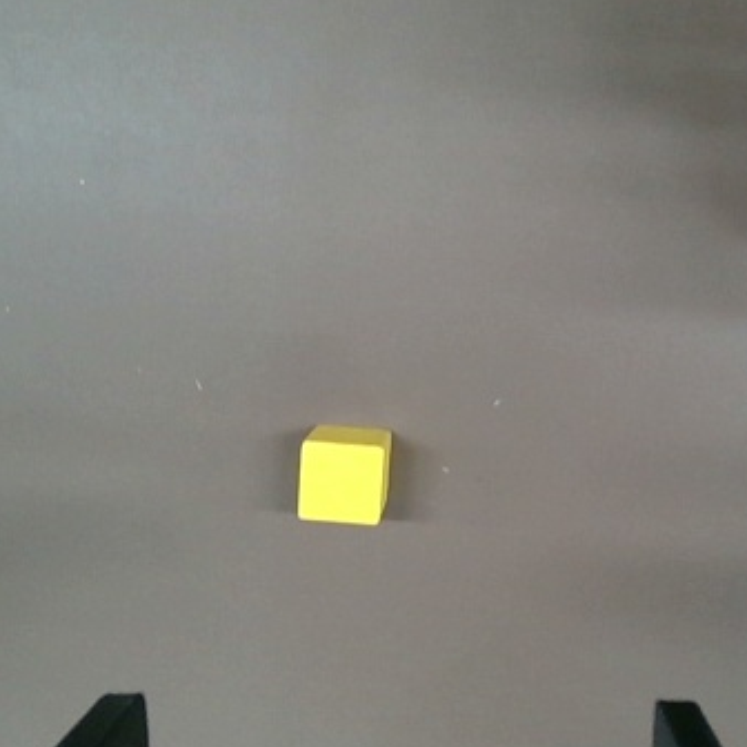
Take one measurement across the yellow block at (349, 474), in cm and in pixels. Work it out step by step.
Actual span: about 5.2 cm
Opposite edges: (302, 472), (388, 477)
Apparent span = sqrt((388 - 302)^2 + (477 - 472)^2) = 86 px
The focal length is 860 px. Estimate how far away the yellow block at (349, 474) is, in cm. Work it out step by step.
Depth = focal length * actual span / apparent span = 860 * 5.2 / 86 = 52.0 cm
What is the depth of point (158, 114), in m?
0.522
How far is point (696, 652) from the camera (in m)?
0.588
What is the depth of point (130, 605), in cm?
58.5
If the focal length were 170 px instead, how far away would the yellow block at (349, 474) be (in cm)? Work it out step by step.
Depth = focal length * actual span / apparent span = 170 * 5.2 / 86 = 10.3 cm
